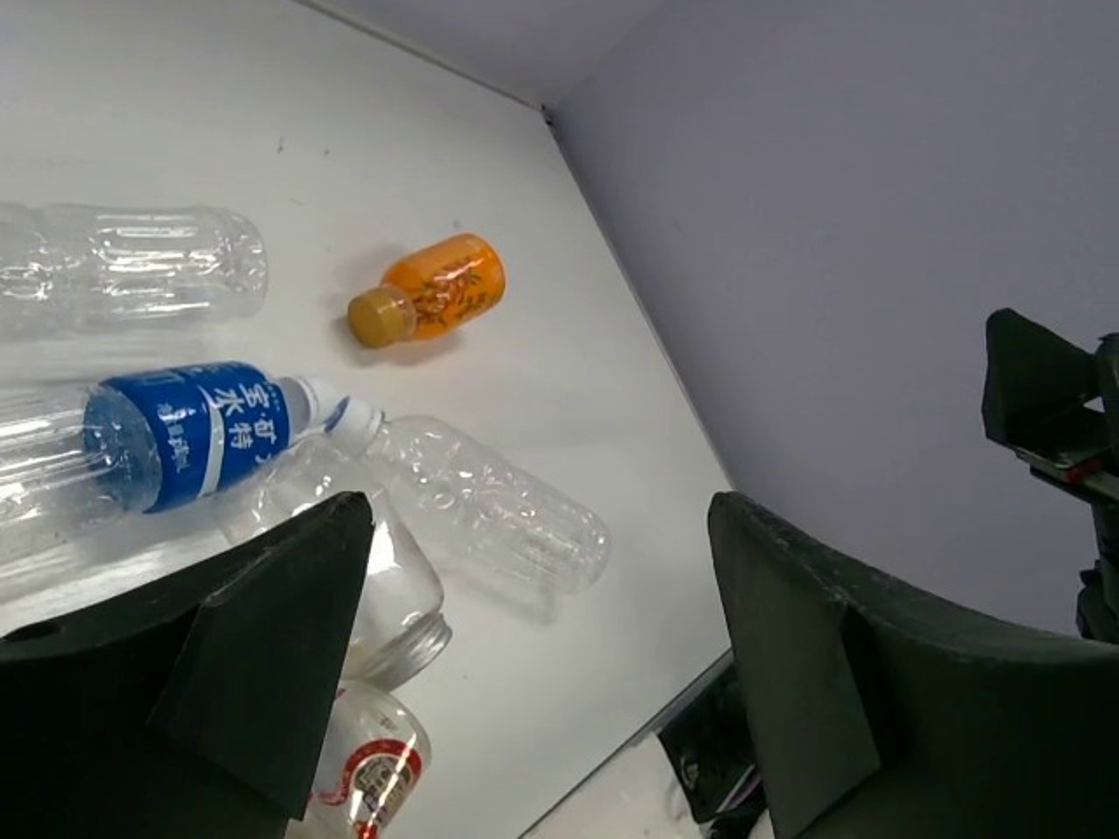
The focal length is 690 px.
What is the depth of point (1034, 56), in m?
0.654
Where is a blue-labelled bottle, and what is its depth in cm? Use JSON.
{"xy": [152, 441], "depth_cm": 28.6}
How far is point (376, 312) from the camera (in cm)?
46.0
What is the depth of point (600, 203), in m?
0.951
